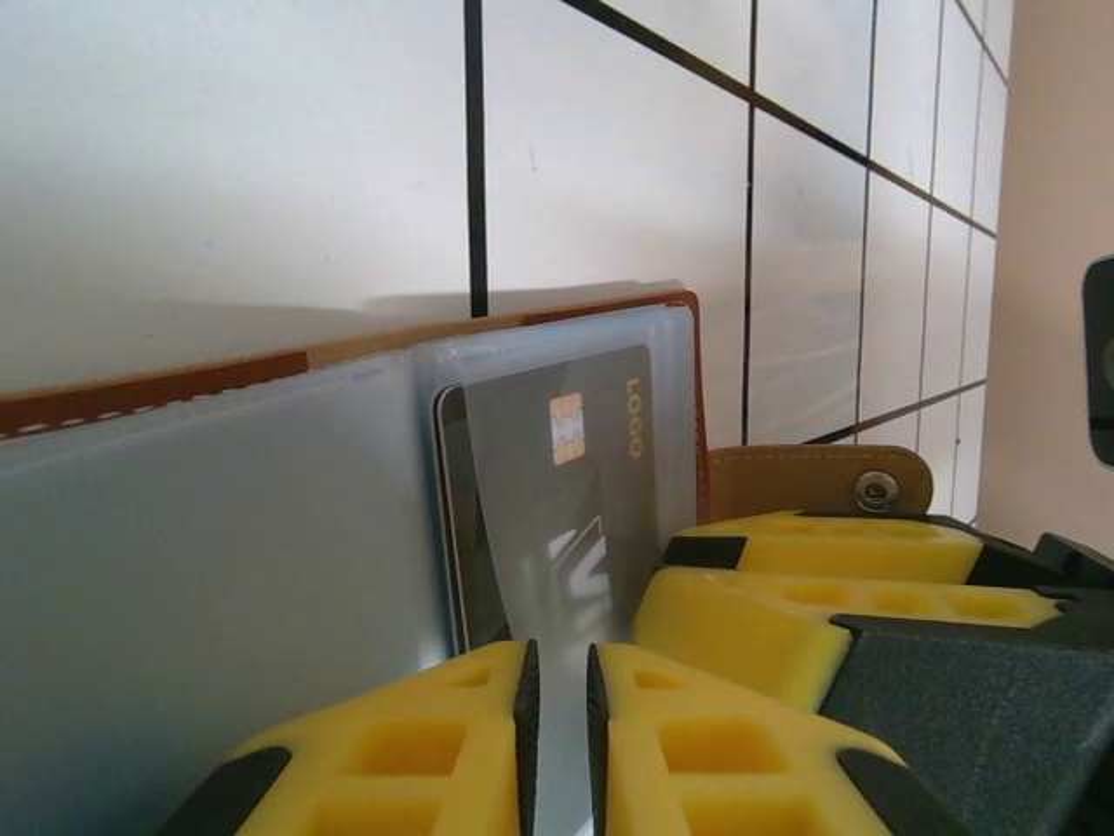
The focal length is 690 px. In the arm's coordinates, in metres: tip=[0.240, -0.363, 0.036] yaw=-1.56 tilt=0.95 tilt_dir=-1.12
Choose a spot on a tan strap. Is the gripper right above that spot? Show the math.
Tan strap: pixel (818, 479)
Spot straight below the gripper: (486, 644)
Offset right in the image: about 0.095 m
Offset up in the image: about 0.013 m
Image right, in the arm's axes = (cos(yaw), sin(yaw)) = (cos(-1.56), sin(-1.56)) = (0.011, -1.000)
Image up, in the arm's axes = (-sin(yaw), cos(yaw)) = (1.000, 0.011)
Move = offset right * image right + offset up * image up = 0.095 * (0.011, -1.000) + 0.013 * (1.000, 0.011) = (0.014, -0.095) m
Goal = tip + move = (0.240, -0.363) + (0.014, -0.095) = (0.254, -0.458) m
Distance to move = sqrt(0.014^2 + (-0.095)^2) = 0.096 m
Lined up (within 0.02 m)? 0.096 >= 0.02, so no
